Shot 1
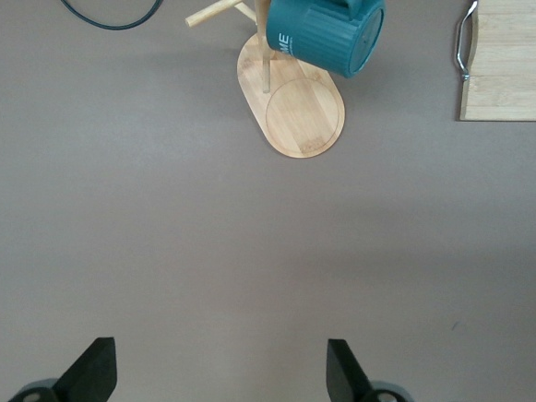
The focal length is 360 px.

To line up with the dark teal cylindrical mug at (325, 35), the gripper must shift right.
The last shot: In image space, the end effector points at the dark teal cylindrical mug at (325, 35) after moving up.
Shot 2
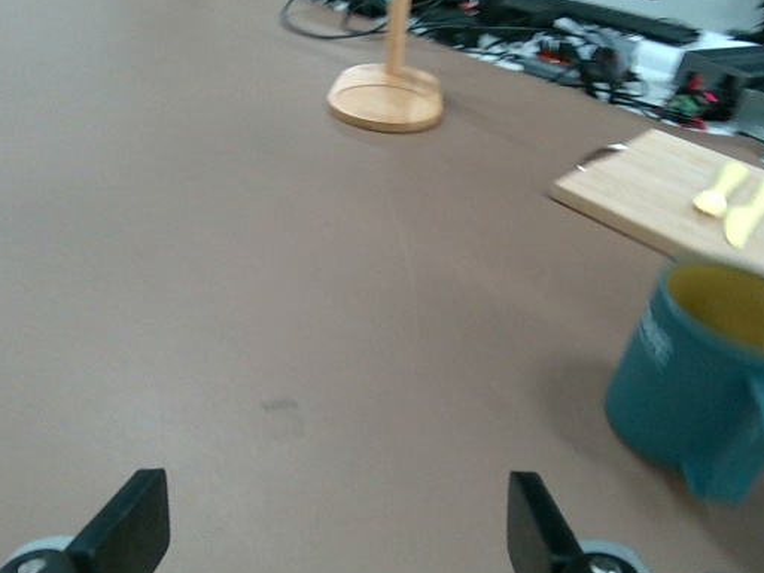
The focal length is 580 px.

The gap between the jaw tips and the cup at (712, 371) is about 208 millimeters.
